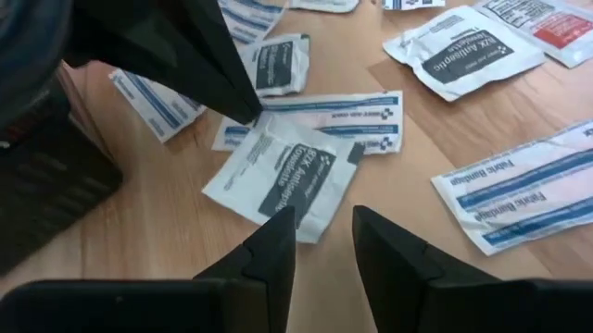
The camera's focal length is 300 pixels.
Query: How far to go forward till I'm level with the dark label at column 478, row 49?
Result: 2.3 inches.
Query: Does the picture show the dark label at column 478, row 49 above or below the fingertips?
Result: Above.
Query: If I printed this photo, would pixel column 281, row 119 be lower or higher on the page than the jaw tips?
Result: Higher.
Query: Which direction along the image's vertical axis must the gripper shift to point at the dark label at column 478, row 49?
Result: Up.
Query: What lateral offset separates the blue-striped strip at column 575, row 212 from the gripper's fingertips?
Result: Right: 3.4 inches.
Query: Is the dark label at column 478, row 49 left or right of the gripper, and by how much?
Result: Right: 3.0 inches.
